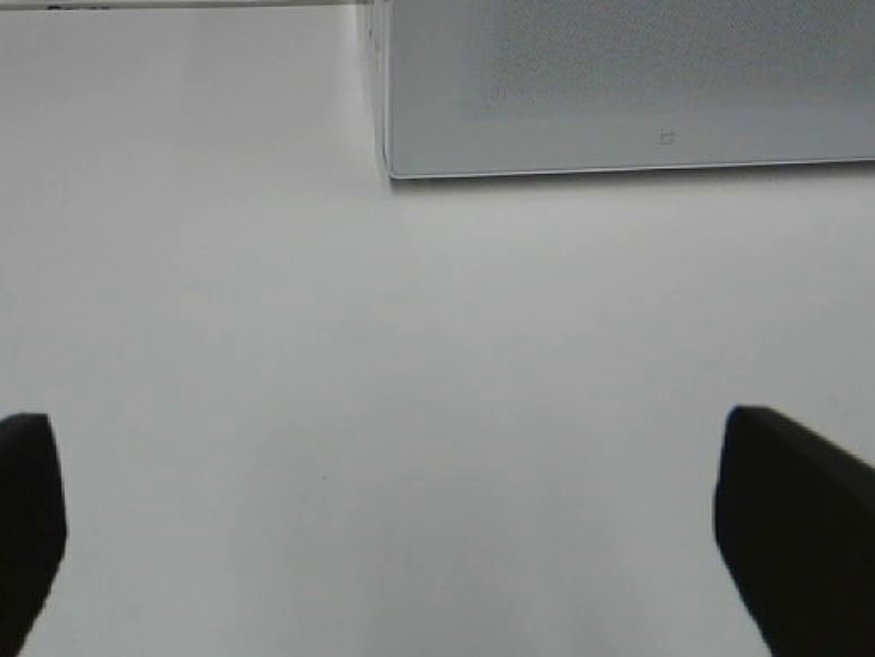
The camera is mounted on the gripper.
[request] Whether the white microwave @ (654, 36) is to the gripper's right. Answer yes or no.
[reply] yes
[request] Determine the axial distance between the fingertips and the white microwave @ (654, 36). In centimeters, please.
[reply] 35 centimeters
